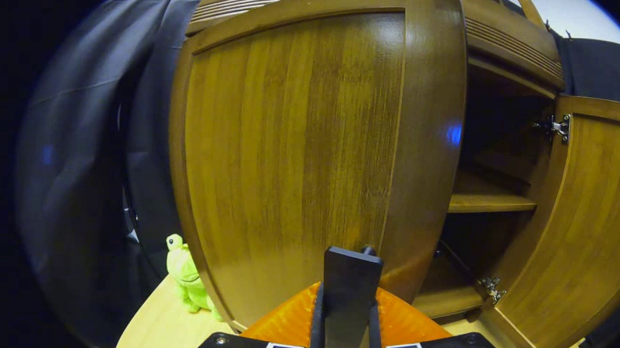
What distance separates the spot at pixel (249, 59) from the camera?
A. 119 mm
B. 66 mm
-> A
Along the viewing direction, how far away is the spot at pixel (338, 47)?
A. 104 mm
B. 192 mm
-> A
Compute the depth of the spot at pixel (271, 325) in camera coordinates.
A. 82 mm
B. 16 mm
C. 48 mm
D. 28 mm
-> A
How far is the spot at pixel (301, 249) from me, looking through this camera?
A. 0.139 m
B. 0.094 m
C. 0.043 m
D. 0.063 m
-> A
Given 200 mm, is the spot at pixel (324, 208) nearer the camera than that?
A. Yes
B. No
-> A
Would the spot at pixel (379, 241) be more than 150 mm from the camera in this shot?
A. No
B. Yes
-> A
